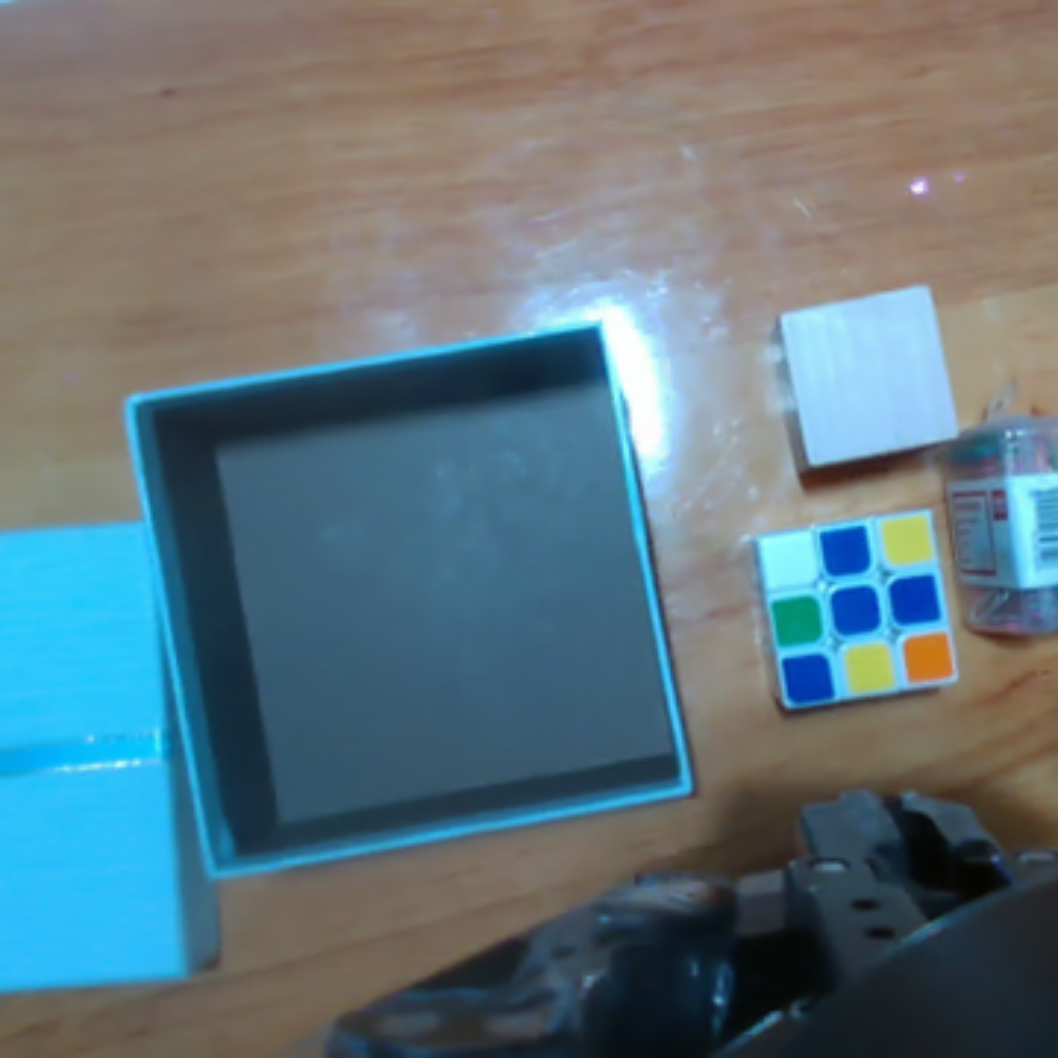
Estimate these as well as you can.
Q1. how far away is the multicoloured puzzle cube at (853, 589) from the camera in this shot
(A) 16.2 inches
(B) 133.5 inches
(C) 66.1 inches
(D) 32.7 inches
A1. (A)

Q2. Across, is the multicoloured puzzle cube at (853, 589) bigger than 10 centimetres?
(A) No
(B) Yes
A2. (A)

